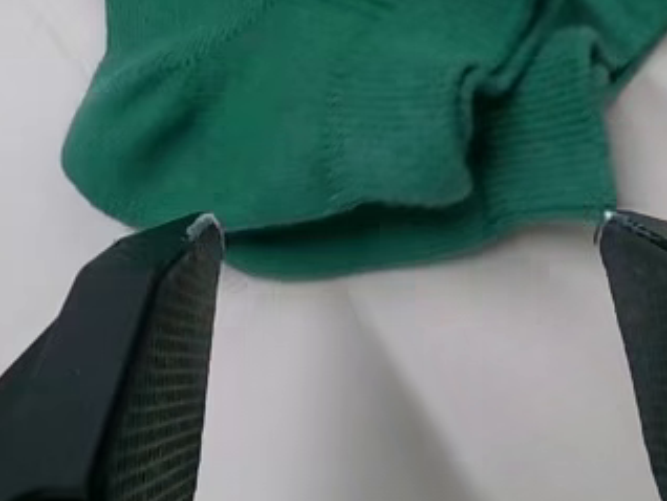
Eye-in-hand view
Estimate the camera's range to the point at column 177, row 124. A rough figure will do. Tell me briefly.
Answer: It's roughly 16 centimeters from the lens.
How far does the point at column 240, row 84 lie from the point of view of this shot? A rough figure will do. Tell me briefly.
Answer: It's 16 centimeters away.
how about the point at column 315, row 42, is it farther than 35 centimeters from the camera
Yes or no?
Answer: no
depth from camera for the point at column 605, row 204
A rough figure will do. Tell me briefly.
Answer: The depth is 13 centimeters.
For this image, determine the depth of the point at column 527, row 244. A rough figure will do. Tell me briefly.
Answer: About 14 centimeters from the camera.
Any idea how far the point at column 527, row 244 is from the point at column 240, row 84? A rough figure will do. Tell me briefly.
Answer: 6 centimeters
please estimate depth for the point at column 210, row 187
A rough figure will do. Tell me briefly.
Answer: Approximately 15 centimeters.
